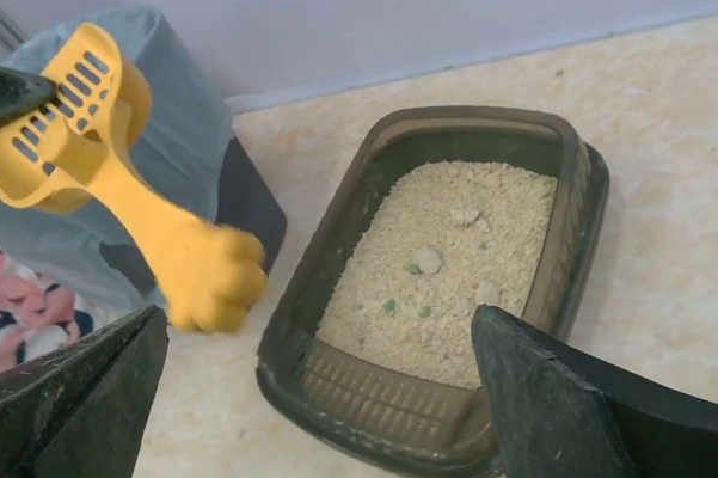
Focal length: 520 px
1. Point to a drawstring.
I can't tell, because I don't see any drawstring.
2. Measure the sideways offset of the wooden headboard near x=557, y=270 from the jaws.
I don't see the wooden headboard anywhere in the frame.
